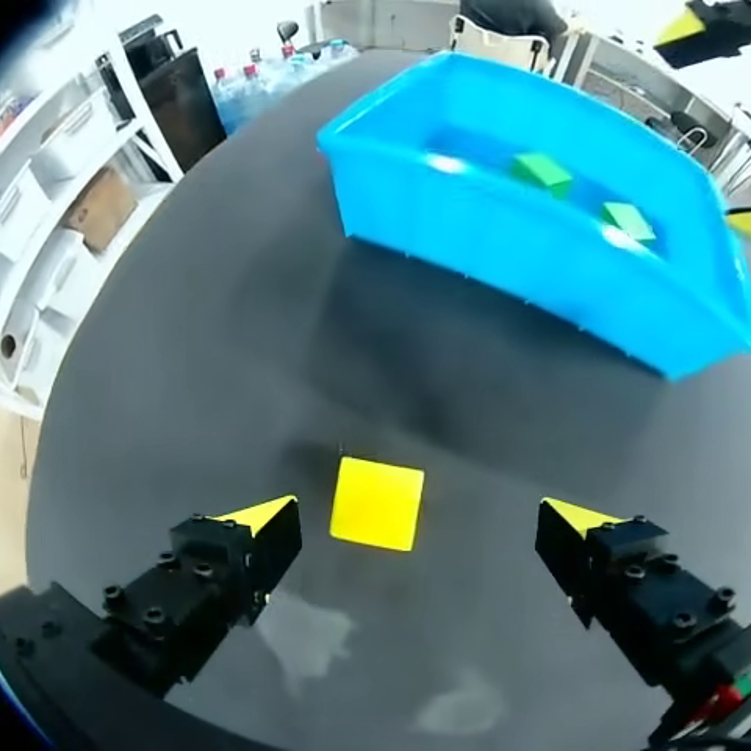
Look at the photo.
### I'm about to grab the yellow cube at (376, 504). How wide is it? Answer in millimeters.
30 millimeters

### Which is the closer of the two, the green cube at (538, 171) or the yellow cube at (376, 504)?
The yellow cube

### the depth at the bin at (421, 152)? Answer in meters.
0.104 meters

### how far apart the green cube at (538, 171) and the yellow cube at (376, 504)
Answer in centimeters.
19.5 centimeters

